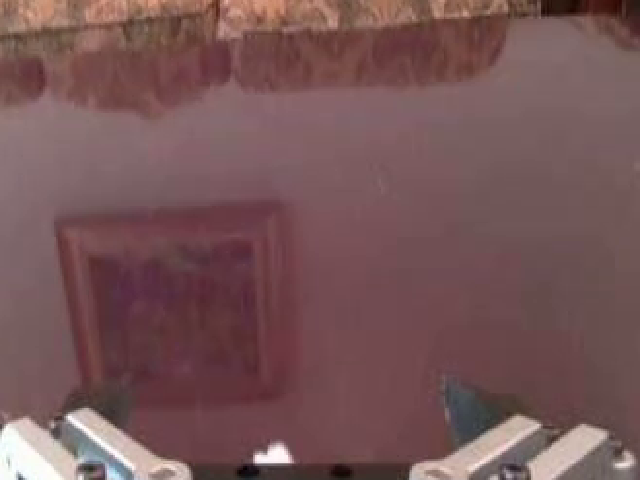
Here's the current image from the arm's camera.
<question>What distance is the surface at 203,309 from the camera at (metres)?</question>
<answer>0.354 m</answer>
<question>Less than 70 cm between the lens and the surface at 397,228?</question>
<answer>yes</answer>
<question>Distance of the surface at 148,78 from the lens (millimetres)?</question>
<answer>600 mm</answer>
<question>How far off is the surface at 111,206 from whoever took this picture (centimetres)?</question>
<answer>43.1 cm</answer>
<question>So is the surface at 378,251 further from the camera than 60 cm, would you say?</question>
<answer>no</answer>
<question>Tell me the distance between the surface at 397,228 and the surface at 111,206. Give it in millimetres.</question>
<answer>196 mm</answer>
